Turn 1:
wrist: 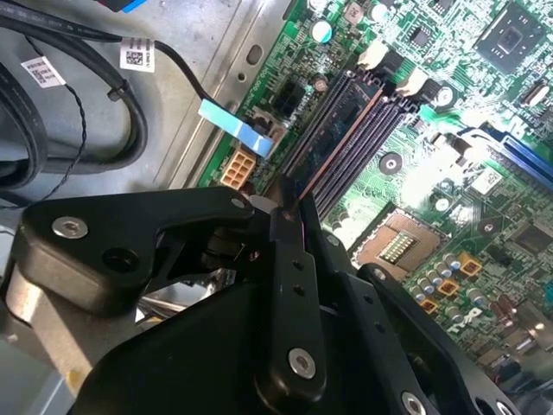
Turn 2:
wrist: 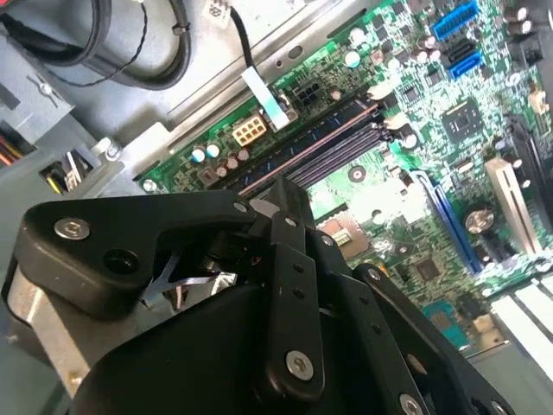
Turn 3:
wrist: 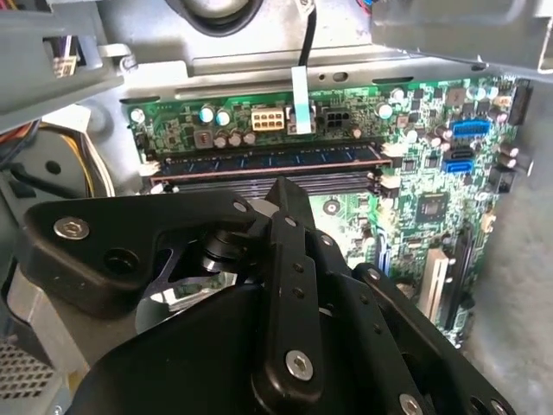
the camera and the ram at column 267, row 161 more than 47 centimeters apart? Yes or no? No.
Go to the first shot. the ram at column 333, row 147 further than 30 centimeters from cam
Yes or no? No.
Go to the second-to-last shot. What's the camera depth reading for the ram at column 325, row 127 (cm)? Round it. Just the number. 19
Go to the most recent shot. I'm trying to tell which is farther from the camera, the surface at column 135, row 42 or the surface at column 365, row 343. surface at column 135, row 42
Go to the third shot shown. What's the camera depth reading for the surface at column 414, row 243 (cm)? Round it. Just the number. 26
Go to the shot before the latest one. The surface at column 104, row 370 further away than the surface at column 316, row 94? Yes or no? No.
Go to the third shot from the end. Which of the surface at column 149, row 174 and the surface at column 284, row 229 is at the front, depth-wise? surface at column 284, row 229
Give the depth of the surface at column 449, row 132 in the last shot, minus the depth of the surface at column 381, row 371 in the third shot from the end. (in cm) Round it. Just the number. 14
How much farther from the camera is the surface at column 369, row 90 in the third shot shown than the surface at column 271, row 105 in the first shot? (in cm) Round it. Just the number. 4
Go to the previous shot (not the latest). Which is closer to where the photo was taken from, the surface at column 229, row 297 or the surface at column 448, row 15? surface at column 229, row 297
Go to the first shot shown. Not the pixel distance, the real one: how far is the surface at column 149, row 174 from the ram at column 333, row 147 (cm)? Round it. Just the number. 10
